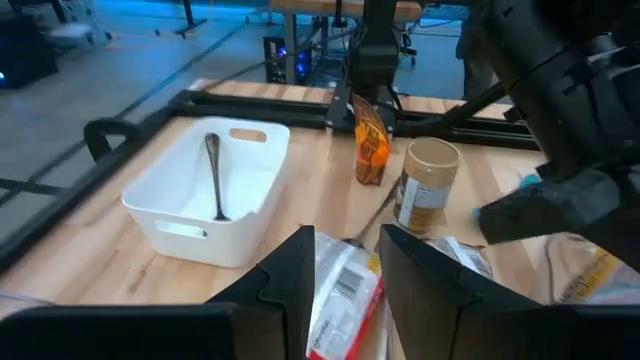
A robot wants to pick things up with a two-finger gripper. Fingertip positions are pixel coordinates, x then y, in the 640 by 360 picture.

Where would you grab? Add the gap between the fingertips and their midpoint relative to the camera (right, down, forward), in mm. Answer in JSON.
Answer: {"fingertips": [[394, 164], [464, 181]], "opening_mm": 78, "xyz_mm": [121, -11, 369]}

